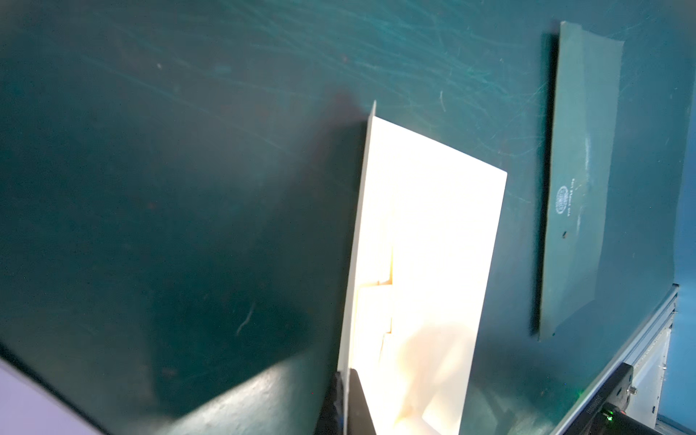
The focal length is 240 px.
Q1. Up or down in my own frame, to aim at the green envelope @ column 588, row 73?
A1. up

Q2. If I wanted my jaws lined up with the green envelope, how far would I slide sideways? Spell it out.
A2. right one hundred eighty-one millimetres

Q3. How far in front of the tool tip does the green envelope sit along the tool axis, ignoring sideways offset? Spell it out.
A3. one hundred forty-eight millimetres

